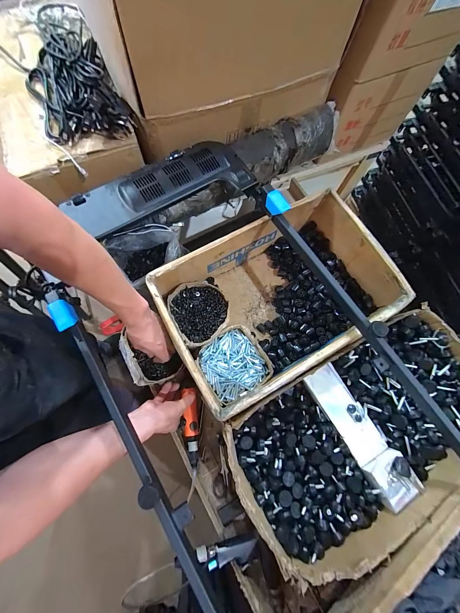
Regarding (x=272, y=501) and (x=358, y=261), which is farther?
(x=358, y=261)

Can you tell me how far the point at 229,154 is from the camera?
55.6cm

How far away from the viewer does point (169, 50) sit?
0.439 meters

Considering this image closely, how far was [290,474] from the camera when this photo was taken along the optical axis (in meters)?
0.521

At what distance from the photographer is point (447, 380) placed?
57.7 cm

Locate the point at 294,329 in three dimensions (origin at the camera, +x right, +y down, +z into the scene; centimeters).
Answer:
(17.6, 6.2, 65.5)

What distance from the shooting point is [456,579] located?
1.298ft

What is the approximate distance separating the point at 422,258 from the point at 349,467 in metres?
1.022

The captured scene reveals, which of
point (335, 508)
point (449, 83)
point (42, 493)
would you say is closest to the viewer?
point (42, 493)

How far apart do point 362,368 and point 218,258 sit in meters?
0.449

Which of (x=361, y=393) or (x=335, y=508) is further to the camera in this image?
(x=361, y=393)

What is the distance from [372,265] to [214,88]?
1.763 ft

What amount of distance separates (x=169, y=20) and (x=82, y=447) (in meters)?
0.730

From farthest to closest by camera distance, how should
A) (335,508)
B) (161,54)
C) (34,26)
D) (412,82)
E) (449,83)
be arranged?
(449,83), (412,82), (34,26), (335,508), (161,54)

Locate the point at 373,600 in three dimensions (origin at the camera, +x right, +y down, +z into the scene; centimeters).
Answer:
(24.3, 50.0, 40.6)

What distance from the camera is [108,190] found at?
51.3 centimetres

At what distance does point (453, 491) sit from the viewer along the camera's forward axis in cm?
46.3

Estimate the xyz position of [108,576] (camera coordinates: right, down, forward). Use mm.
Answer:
(-583, 1297, 1148)

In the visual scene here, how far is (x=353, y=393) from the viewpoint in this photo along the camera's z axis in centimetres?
56.7

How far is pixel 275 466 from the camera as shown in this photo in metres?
0.525

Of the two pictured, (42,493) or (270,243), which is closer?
(42,493)

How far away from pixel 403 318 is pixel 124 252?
73.9cm

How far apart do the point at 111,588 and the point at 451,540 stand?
1.471m
